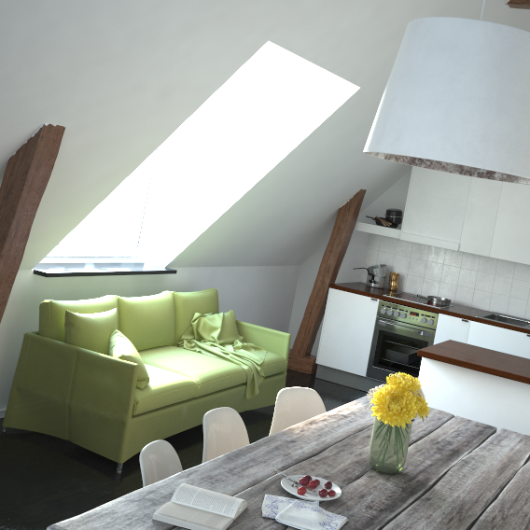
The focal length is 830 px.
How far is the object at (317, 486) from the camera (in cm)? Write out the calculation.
Edge pixels: (298, 484), (339, 492)
Actual size ~ 14.0 cm
Apparent size = sqrt((339 - 298)**2 + (492 - 484)**2) = 42 px
Distance from the camera = focal length * actual size / apparent size = 830 * 14.0 / 42 = 276.7 cm
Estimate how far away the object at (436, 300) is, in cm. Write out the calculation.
Edge pixels: (416, 296), (450, 303)
Actual size ~ 33.6 cm
Apparent size = sqrt((450 - 416)**2 + (303 - 296)**2) = 35 px
Distance from the camera = focal length * actual size / apparent size = 830 * 33.6 / 35 = 796.8 cm
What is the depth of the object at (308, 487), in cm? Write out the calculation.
Edge pixels: (293, 487), (315, 484)
Actual size ~ 7.4 cm
Apparent size = sqrt((315 - 293)**2 + (487 - 484)**2) = 22 px
Distance from the camera = focal length * actual size / apparent size = 830 * 7.4 / 22 = 279.2 cm
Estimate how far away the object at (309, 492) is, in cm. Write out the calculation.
Edge pixels: (280, 482), (341, 494)
Actual size ~ 20.5 cm
Apparent size = sqrt((341 - 280)**2 + (494 - 482)**2) = 62 px
Distance from the camera = focal length * actual size / apparent size = 830 * 20.5 / 62 = 274.4 cm
